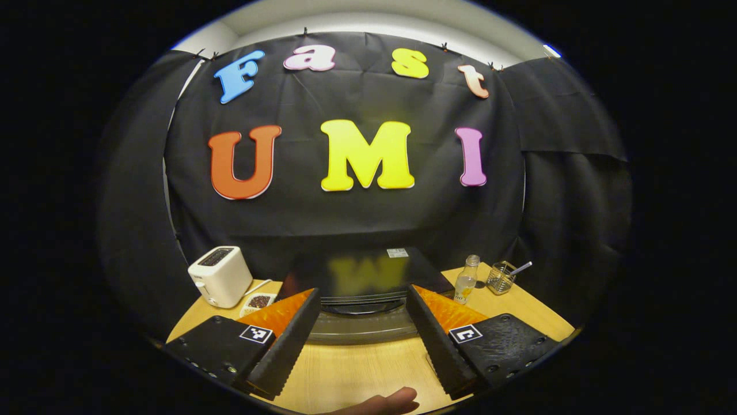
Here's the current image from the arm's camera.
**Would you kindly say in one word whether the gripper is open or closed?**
Open

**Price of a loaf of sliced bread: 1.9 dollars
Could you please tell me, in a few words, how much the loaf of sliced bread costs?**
1.9 dollars

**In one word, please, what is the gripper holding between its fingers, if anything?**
Nothing

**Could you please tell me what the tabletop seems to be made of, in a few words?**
Light-coloured wood

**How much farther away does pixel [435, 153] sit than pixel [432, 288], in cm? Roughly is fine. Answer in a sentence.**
From the camera, pixel [435, 153] is more distant than pixel [432, 288] by 35 cm.

